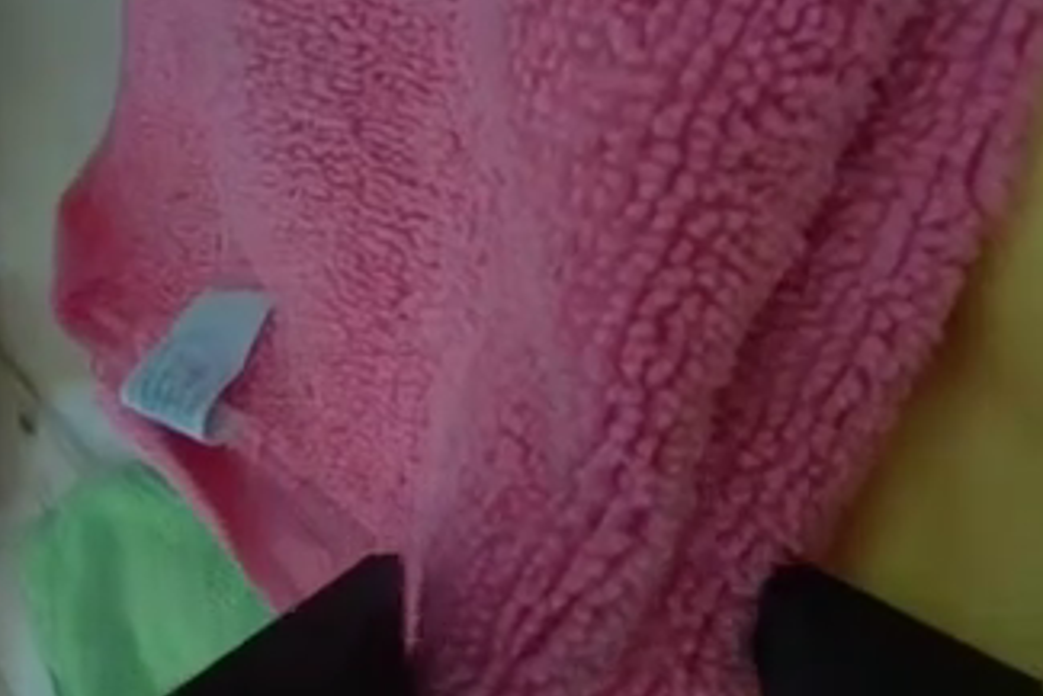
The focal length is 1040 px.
### How long would the white label near x=184, y=373 be if I held it up to a ruler? Measure in cm.
2.3

### Let me know the depth of the pink towel near x=576, y=101. Measure in cm.
9.0

### Which is further off, the white label near x=184, y=373 or the green towel near x=149, y=607?
green towel

